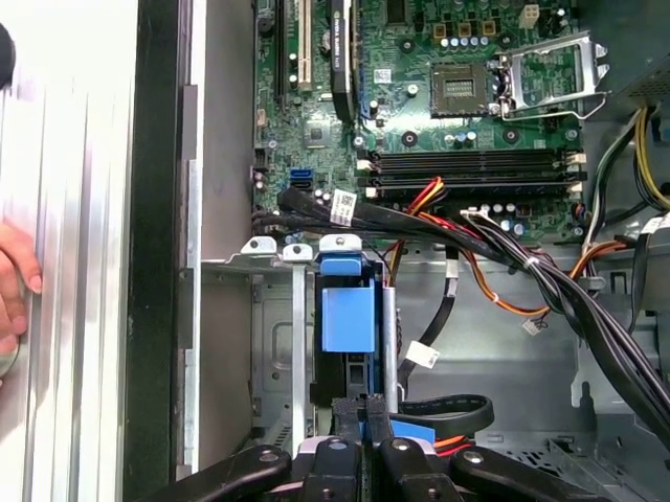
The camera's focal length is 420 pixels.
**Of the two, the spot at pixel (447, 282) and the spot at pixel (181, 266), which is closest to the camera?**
spot at pixel (181, 266)

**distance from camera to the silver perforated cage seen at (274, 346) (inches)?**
12.7

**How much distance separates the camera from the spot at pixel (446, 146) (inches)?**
12.2

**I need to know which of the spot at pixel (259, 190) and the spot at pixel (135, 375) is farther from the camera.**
spot at pixel (259, 190)

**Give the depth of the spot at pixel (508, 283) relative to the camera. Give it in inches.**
12.3

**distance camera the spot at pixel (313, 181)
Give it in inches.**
12.5

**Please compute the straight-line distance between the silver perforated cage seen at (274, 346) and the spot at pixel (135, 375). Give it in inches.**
6.7

